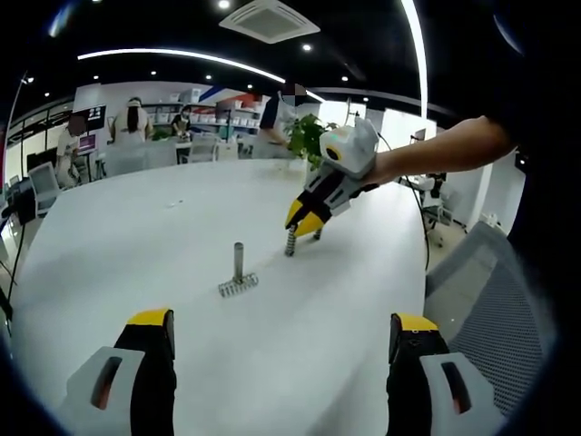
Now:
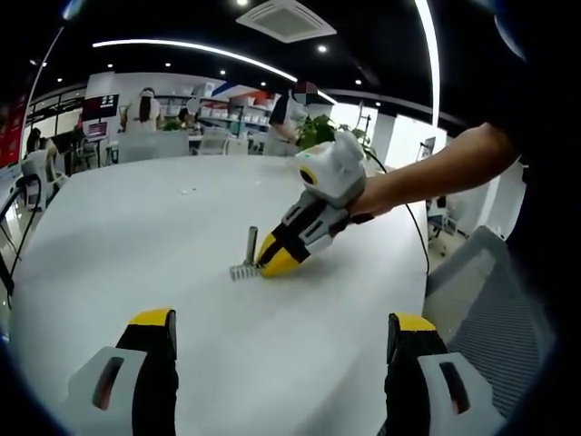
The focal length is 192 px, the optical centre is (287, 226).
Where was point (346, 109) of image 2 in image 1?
[334, 107]
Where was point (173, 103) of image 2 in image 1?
[161, 111]
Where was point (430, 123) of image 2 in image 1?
[419, 115]
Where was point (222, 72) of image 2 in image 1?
[208, 77]
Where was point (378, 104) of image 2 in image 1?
[365, 99]
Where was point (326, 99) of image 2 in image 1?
[314, 98]
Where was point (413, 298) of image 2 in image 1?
[414, 299]
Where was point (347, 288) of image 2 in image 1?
[345, 295]
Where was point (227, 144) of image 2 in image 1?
[216, 150]
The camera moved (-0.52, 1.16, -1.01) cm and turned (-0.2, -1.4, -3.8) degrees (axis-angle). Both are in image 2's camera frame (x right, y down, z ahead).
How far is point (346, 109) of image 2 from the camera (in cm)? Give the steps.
Match in image 1: (334, 107)
Lens distortion: too large to triangulate
Depth ≈ 456.2 cm
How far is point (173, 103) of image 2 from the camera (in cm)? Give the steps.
Match in image 1: (161, 111)
Lens distortion: too large to triangulate
Depth ≈ 344.7 cm
